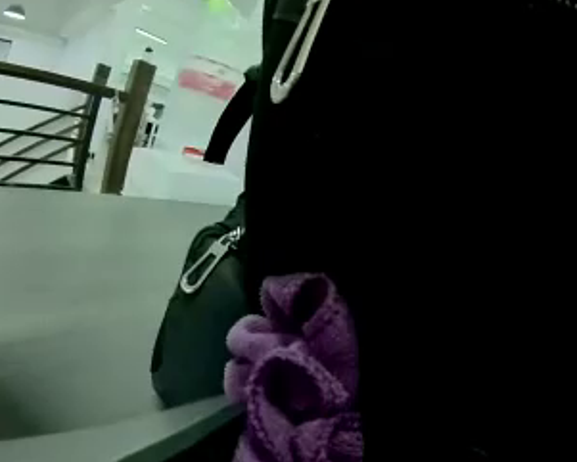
camera-to-pixel x=248, y=336 distance	4.0 inches.
pixel x=123, y=232 / pixel x=133, y=100 distance	75.3 inches.
nearer item, pixel x=123, y=232 vs pixel x=77, y=418	Pixel x=77, y=418.
pixel x=81, y=326 → pixel x=77, y=418 length	4.4 inches.
